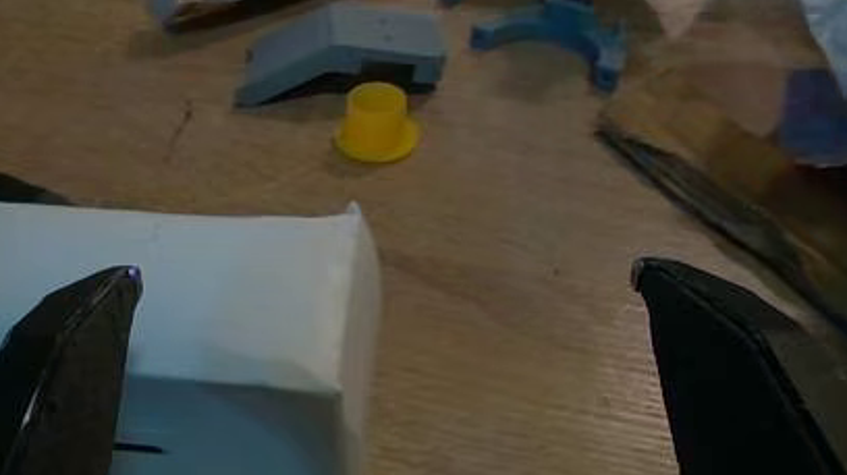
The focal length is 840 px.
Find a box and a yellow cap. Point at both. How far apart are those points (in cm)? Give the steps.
Box: at (256, 320), depth ≈ 14.5 cm
Yellow cap: at (376, 133), depth ≈ 28.6 cm
Gap in the image plane ≈ 4.8 cm
Depth gap = 28.6 - 14.5 = 14.1 cm
Straight-line distance = √(gap in the image plane² + depth gap²) = √(4.8² + 14.1²) = 14.9 cm
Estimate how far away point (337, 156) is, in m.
0.293
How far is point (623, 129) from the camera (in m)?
0.292
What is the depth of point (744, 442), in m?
0.079
